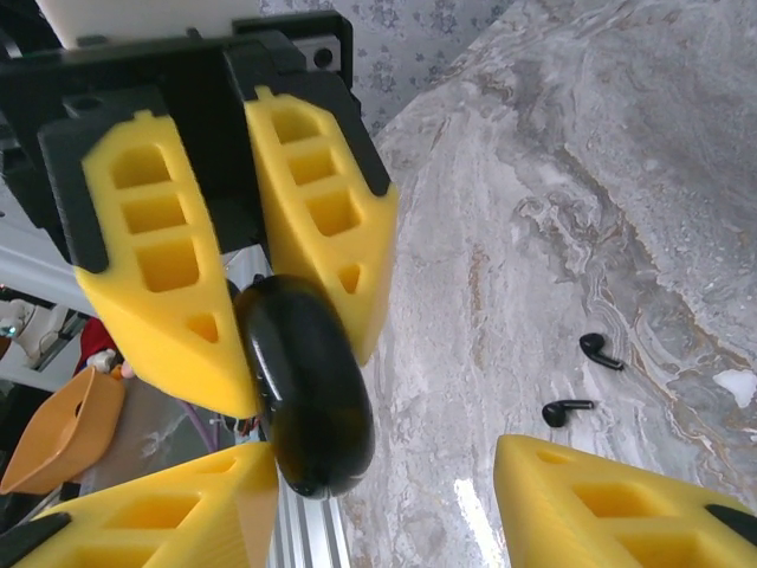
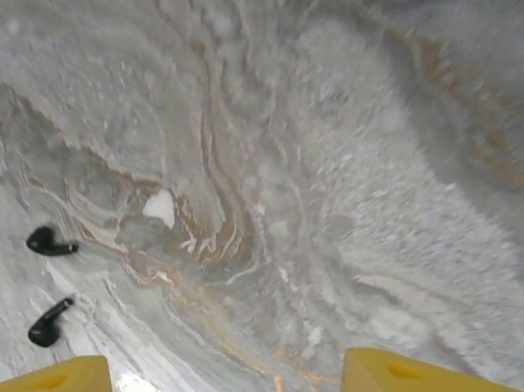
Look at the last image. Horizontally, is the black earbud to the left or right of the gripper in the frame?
Left.
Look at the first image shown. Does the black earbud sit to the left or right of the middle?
Right.
